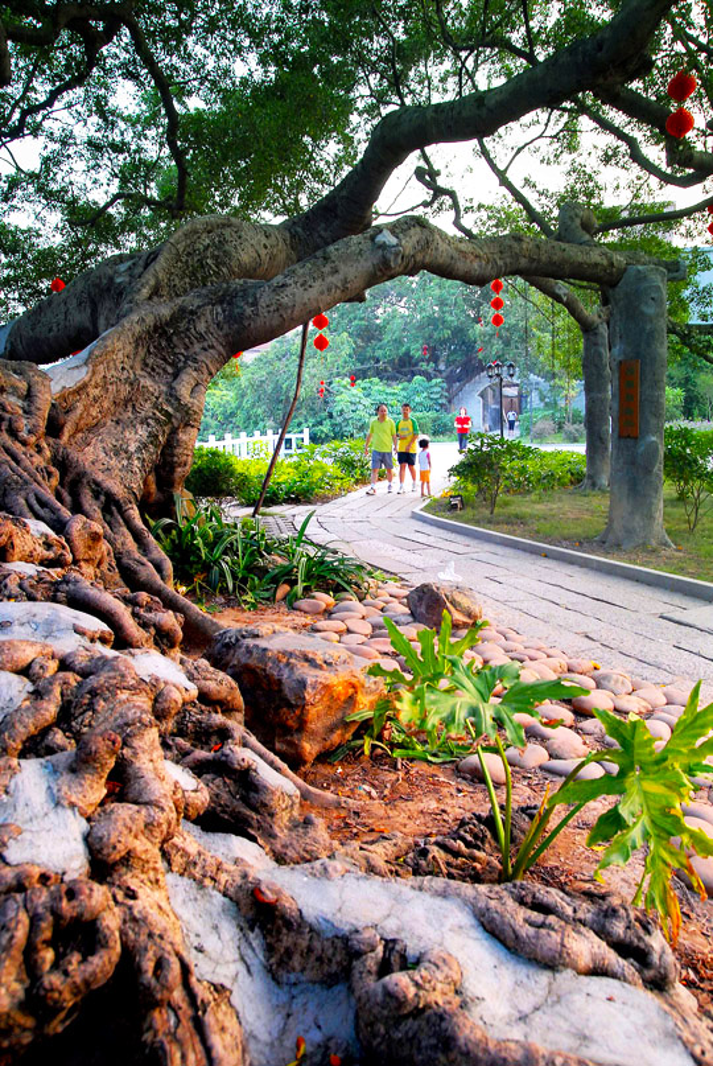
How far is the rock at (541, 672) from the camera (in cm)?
410.2
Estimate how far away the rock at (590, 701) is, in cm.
377.0
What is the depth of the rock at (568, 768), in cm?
307.1
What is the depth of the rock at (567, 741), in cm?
331.2
